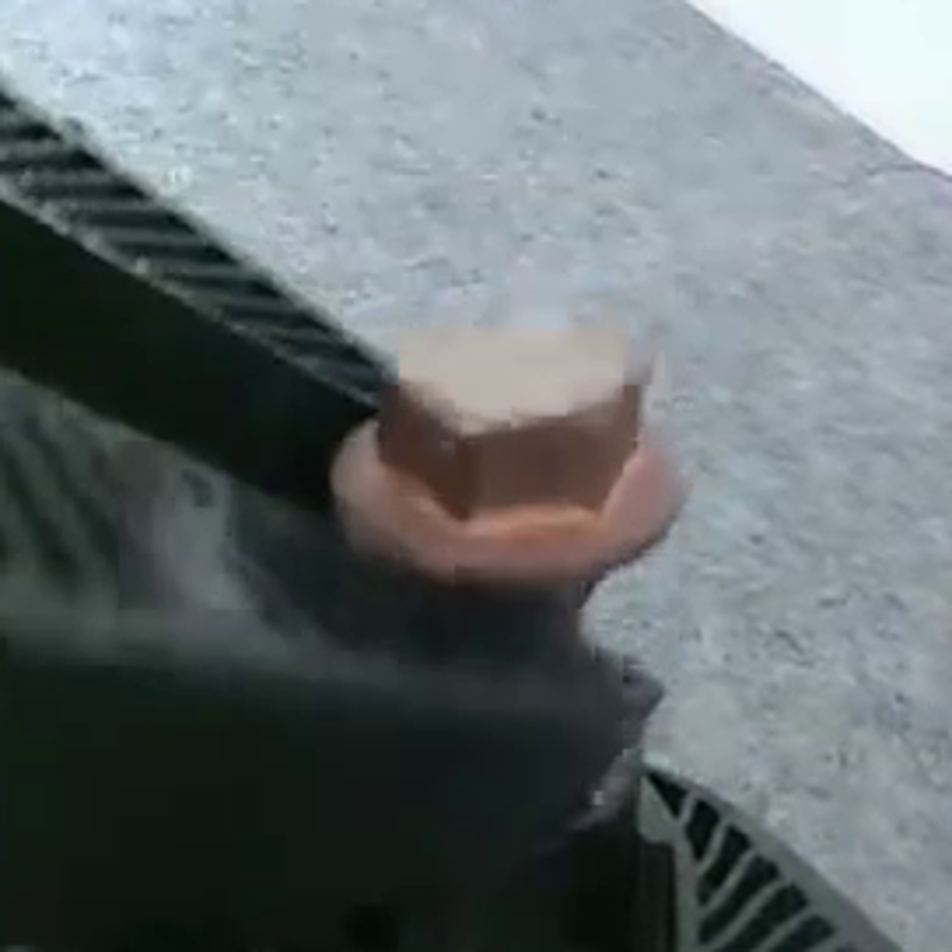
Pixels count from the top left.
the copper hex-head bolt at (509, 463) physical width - 0.8 in.
